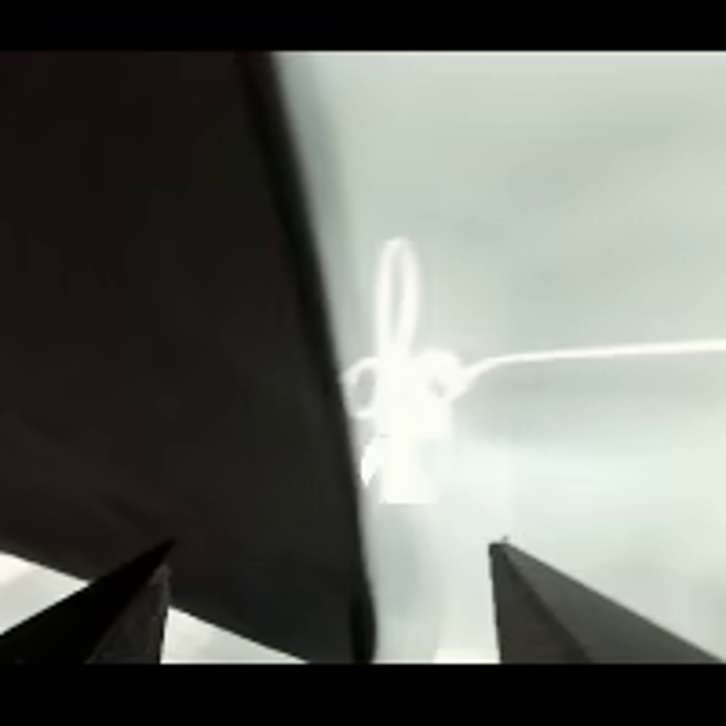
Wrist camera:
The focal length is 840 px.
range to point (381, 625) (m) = 0.251
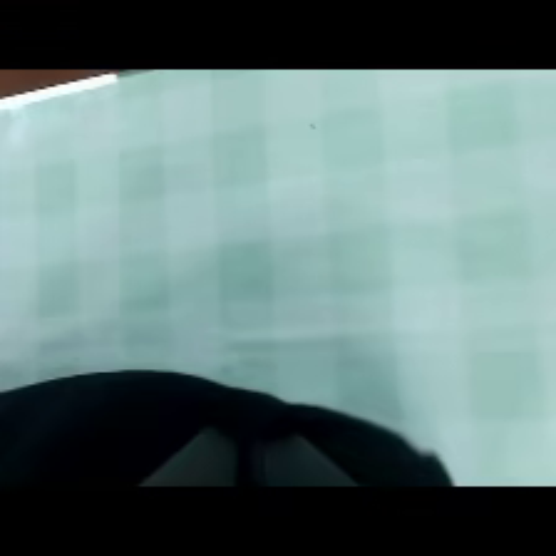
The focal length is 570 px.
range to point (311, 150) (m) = 0.380
